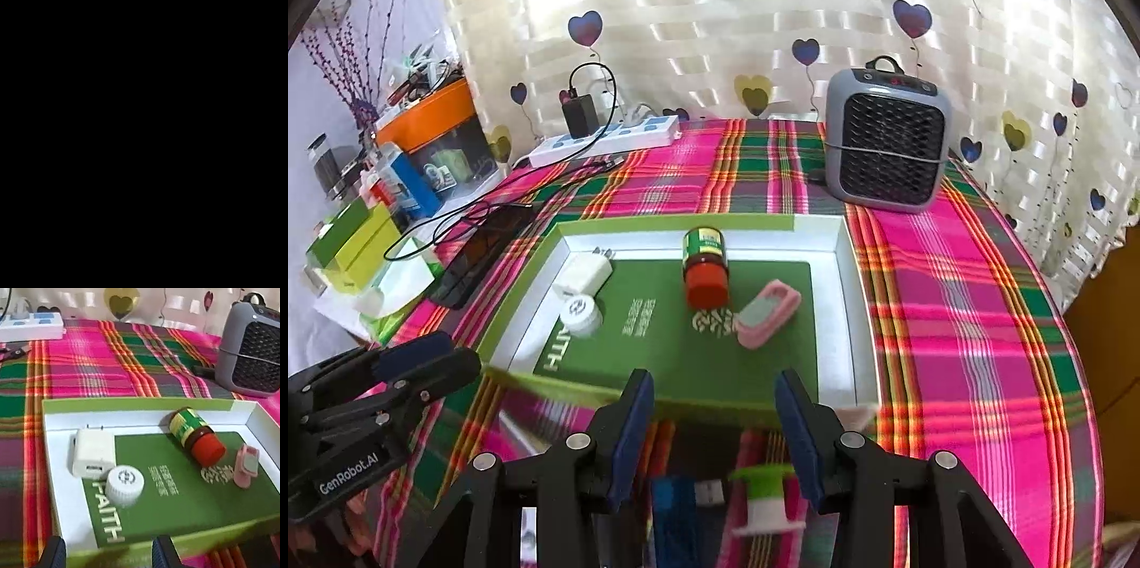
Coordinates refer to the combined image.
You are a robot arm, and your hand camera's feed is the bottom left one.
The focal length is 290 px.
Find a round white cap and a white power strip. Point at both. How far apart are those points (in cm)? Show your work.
Round white cap: at (125, 481), depth ≈ 20.7 cm
White power strip: at (27, 331), depth ≈ 39.9 cm
Gap in the image plane ≈ 25.8 cm
Depth gap = 39.9 − 20.7 = 19.2 cm
Distance = √(gap in the image plane² + depth gap²) = √(25.8² + 19.2²) = 32.2 cm
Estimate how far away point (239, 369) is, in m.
0.34
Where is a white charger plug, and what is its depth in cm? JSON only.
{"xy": [91, 453], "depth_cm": 22.0}
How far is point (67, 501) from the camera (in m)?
0.21
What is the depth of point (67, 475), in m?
0.23
